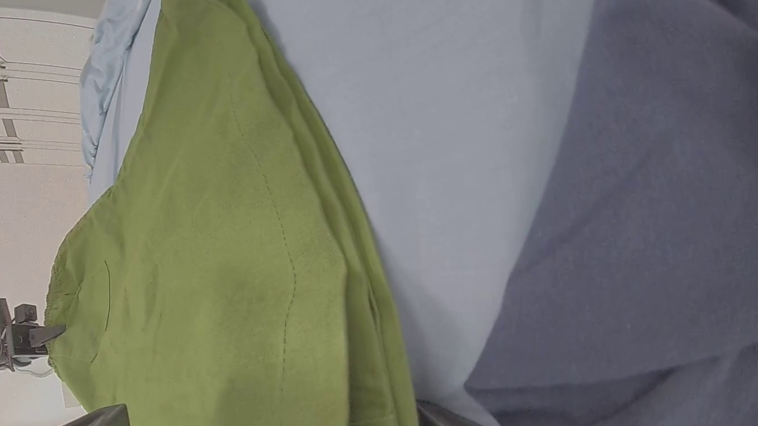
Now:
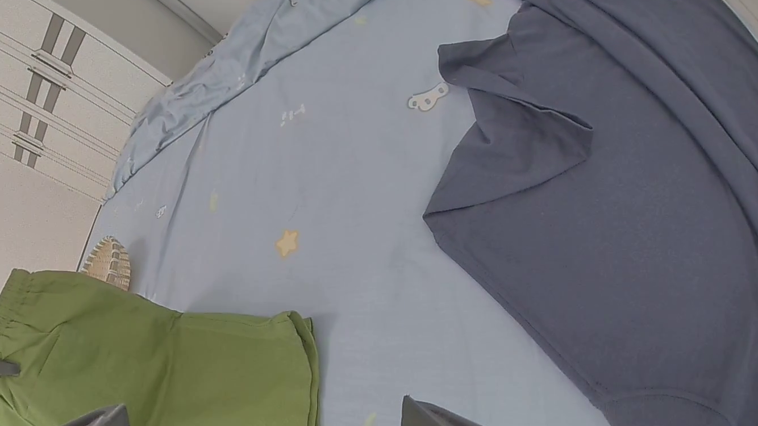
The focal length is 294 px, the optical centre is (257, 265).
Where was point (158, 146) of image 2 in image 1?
[101, 109]
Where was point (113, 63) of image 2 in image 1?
[38, 32]
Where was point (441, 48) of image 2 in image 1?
out of view
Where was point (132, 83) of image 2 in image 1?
[68, 42]
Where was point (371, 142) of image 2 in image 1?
[293, 33]
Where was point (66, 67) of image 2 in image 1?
out of view
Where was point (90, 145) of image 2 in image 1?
[61, 120]
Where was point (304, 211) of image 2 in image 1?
hidden
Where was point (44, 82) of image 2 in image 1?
out of view
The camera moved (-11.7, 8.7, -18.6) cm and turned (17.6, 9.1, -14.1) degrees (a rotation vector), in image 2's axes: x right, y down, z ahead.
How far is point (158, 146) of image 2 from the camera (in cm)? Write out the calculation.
In image 1: (101, 109)
Lens distortion: too large to triangulate
Estimated depth ≈ 91.2 cm
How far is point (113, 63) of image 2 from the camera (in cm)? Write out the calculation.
In image 1: (38, 32)
Lens distortion: too large to triangulate
Estimated depth ≈ 114.7 cm
